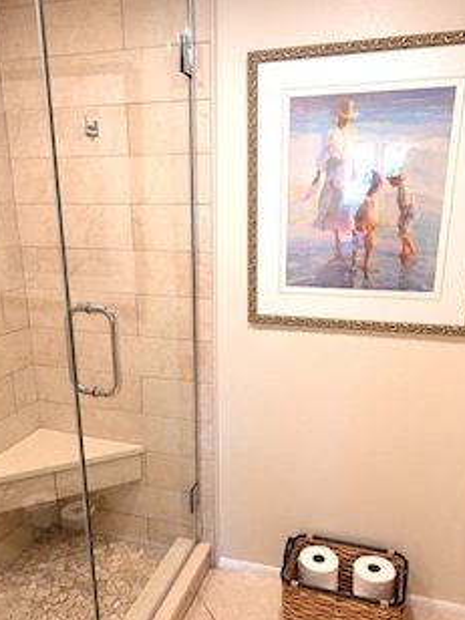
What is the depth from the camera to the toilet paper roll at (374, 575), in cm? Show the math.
Opposite edges: (375, 554), (375, 601)
Physical size across the view: about 15.6 cm
Apparent size = 601 - 554 = 47 px
Focal length: about 490 px
Depth = focal length * physical size / apparent size = 490 * 15.6 / 47 = 162.6 cm
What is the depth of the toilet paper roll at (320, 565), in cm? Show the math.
Opposite edges: (319, 544), (319, 589)
Physical size across the view: about 15.4 cm
Apparent size = 589 - 544 = 45 px
Depth = focal length * physical size / apparent size = 490 * 15.4 / 45 = 167.7 cm
